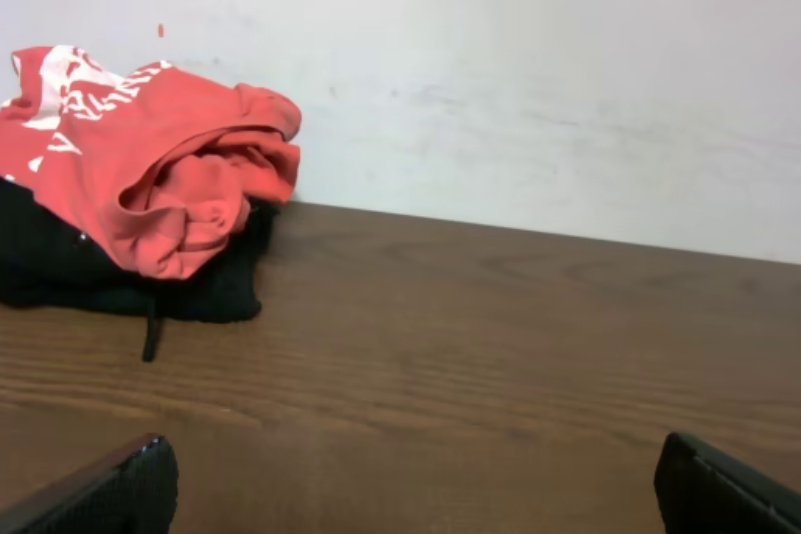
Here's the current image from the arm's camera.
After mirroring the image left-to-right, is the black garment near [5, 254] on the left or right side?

right

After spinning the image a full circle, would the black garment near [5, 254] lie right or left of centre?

left

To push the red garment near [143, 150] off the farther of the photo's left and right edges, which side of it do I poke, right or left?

left

